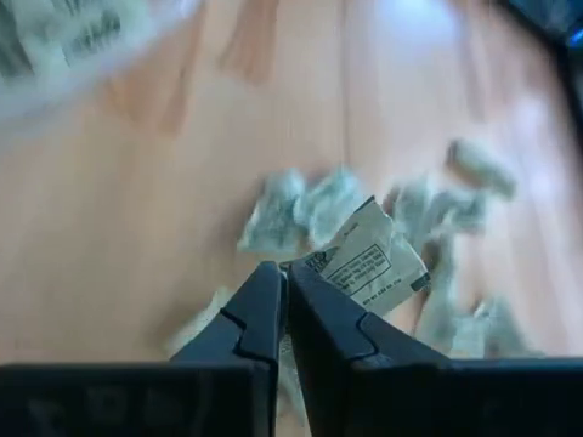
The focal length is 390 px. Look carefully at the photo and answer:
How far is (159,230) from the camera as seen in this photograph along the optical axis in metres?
0.153

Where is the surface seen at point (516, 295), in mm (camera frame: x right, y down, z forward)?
(159, 55, 296)

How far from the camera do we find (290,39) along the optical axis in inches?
9.45

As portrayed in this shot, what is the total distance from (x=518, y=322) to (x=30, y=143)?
1.006 ft

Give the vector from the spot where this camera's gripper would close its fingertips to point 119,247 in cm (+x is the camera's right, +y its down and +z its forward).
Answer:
(-6.3, -0.8, 3.1)

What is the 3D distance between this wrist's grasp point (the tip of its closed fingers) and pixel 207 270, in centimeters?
6.0

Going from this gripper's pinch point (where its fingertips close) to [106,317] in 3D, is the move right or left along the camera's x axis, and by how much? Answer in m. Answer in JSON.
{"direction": "left", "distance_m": 0.064}

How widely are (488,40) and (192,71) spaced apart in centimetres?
37.3

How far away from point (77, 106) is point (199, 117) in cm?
5.3

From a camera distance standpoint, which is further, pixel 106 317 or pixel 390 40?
pixel 390 40

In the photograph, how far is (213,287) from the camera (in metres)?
0.159

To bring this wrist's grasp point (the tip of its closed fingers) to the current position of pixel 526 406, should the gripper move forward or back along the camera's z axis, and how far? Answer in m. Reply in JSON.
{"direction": "back", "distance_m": 0.071}

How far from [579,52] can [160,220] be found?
59.2 cm

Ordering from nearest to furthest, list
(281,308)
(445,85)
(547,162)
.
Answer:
(281,308), (445,85), (547,162)

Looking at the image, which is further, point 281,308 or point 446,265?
point 446,265

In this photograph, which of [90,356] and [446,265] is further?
[446,265]

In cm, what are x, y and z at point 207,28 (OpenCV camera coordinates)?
(-4.4, -9.9, 20.2)

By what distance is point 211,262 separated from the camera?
162 mm

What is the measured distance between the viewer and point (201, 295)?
0.507 ft

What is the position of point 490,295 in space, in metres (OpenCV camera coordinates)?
(0.130, 0.051, 0.275)

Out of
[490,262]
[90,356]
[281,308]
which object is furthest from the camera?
[490,262]

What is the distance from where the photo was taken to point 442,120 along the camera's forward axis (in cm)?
31.7

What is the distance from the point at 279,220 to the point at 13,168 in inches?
4.20

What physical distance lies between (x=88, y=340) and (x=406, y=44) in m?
0.311

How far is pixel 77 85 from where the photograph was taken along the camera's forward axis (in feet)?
0.491

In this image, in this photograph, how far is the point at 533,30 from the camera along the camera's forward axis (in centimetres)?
52.4

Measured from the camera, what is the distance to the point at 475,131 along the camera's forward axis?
1.132 feet
